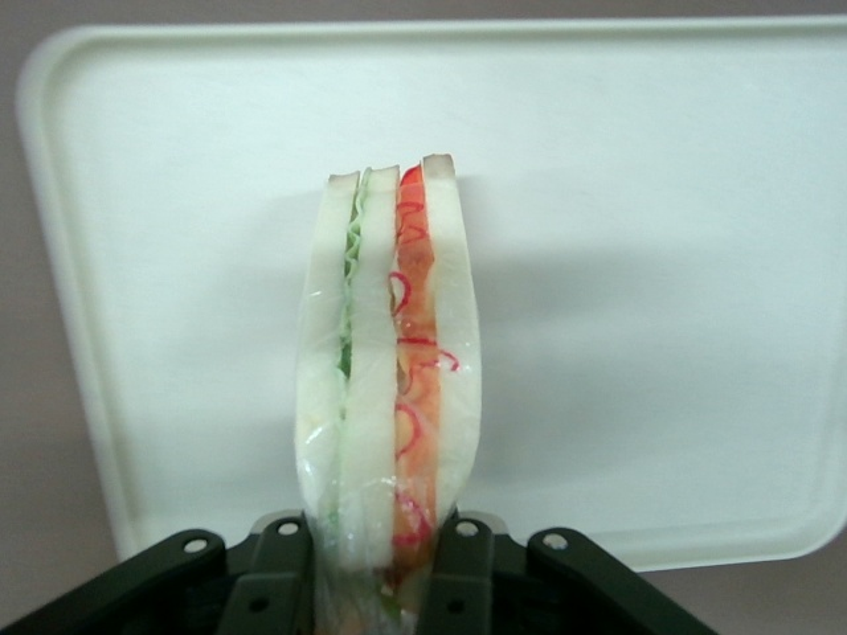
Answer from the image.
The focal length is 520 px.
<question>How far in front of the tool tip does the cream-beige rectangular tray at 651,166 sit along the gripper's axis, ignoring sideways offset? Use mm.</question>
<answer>approximately 84 millimetres</answer>
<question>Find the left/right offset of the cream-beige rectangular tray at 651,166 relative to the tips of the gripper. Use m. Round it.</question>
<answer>right by 0.11 metres</answer>
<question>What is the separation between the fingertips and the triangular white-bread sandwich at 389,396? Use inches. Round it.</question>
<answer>approximately 2 inches</answer>
